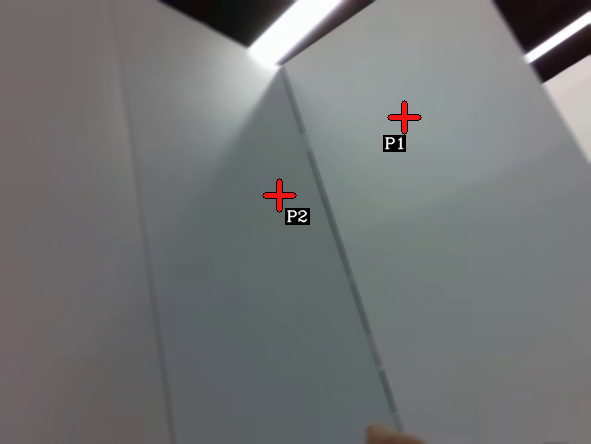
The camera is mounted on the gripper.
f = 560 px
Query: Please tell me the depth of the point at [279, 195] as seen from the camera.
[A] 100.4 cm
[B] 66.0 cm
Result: [A] 100.4 cm
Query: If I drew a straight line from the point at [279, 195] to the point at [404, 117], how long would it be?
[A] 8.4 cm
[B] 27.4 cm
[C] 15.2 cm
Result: [B] 27.4 cm
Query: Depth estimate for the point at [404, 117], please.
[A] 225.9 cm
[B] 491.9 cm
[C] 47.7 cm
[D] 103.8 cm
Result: [D] 103.8 cm
